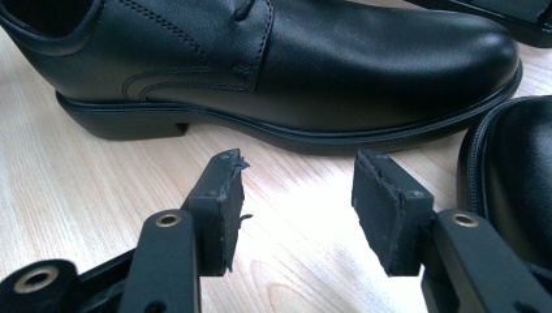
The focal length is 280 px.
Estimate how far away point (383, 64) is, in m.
0.14
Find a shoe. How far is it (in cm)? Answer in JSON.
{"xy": [333, 76], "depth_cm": 13.7}
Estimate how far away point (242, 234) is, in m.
0.16
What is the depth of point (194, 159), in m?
0.19
